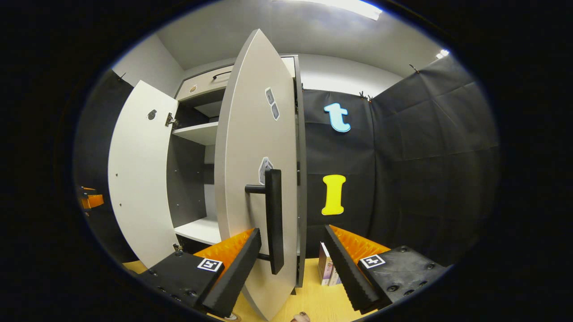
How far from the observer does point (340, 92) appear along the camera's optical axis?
1058 millimetres

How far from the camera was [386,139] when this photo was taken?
859 millimetres

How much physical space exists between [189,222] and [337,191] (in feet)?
3.02

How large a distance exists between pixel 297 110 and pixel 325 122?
70.2 cm

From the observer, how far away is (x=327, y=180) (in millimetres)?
951

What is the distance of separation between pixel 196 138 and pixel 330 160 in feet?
2.73

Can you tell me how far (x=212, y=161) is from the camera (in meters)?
0.66

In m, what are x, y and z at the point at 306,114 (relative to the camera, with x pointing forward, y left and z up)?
(1.009, -0.146, 0.424)

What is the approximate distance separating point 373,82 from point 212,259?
1956mm

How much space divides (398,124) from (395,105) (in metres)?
0.18

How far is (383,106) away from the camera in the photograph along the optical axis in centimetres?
87.3

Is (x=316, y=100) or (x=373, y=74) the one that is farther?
(x=373, y=74)

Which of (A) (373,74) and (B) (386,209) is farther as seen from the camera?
(A) (373,74)

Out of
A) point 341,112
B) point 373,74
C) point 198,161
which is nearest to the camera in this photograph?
point 198,161

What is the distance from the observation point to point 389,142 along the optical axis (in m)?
0.83

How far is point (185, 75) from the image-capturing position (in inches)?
47.56

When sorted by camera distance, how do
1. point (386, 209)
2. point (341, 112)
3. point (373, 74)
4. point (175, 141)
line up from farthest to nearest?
point (373, 74)
point (341, 112)
point (386, 209)
point (175, 141)

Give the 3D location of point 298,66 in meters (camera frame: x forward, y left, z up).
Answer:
(0.385, -0.039, 0.383)

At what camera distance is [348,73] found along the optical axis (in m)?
1.20

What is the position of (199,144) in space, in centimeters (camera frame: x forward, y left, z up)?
(62.3, 44.7, 11.7)

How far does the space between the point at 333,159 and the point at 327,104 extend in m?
0.51

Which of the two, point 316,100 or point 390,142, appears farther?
point 316,100

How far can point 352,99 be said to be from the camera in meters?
1.04
